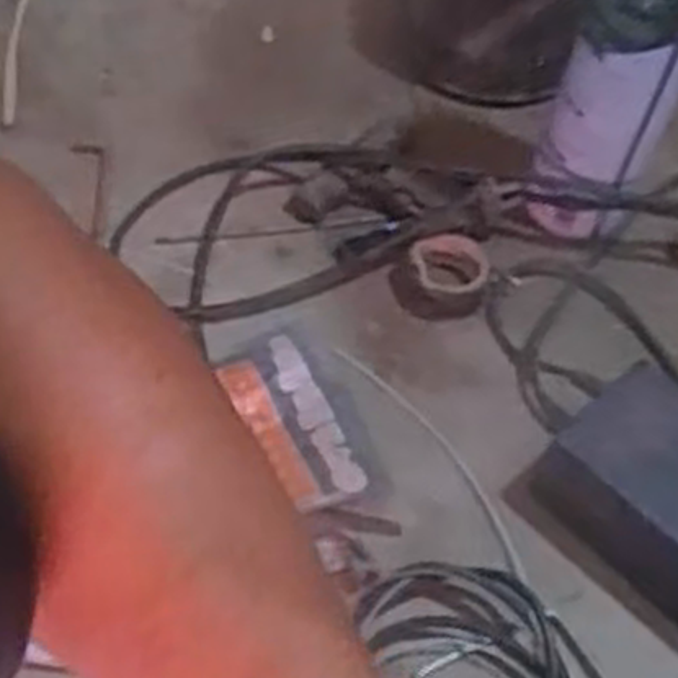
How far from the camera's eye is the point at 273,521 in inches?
11.80

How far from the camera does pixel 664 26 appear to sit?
693mm

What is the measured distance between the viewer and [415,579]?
26.60 inches

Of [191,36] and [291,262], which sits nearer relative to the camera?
[291,262]

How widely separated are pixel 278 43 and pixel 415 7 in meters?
0.11

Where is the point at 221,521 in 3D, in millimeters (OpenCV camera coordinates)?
(-27, 42, 299)

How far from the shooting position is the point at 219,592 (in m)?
0.29

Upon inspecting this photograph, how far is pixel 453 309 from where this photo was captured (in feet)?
2.55

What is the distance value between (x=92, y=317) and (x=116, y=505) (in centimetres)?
5.0

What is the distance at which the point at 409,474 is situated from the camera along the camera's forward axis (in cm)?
71.7

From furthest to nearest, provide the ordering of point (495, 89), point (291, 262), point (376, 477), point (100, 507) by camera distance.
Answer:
point (495, 89), point (291, 262), point (376, 477), point (100, 507)

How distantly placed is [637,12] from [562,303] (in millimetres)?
184

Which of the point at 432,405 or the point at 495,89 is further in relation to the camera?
the point at 495,89

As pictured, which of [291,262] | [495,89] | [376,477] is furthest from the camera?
[495,89]

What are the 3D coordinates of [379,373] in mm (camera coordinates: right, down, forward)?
(23, 20, 752)

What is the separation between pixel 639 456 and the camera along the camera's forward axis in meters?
0.67

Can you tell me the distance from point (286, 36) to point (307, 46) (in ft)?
0.06

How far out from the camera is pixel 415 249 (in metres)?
0.78

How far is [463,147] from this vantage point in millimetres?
838

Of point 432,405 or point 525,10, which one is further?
point 525,10

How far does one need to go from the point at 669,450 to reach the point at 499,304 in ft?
0.50

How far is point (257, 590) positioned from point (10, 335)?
9.0 centimetres

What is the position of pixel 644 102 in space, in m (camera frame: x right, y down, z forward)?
(0.169, -0.132, 0.745)
